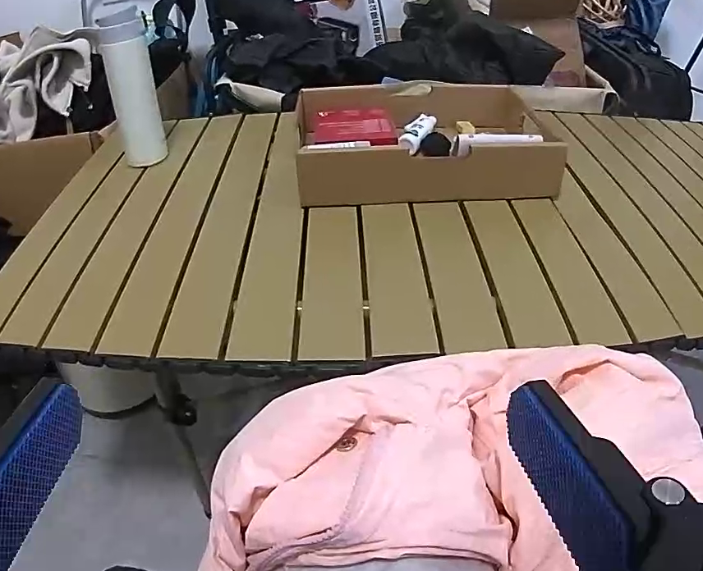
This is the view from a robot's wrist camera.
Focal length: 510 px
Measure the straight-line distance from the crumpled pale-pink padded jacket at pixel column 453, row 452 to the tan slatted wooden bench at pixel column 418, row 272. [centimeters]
21.1 cm

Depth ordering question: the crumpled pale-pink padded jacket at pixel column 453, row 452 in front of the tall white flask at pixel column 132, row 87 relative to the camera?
yep

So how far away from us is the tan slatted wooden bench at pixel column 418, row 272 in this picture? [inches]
Maybe 18.5 in.

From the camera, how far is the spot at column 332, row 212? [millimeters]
Close to 551 mm.

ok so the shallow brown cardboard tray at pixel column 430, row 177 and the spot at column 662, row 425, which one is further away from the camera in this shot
the shallow brown cardboard tray at pixel column 430, row 177

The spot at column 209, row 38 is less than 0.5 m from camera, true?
nope

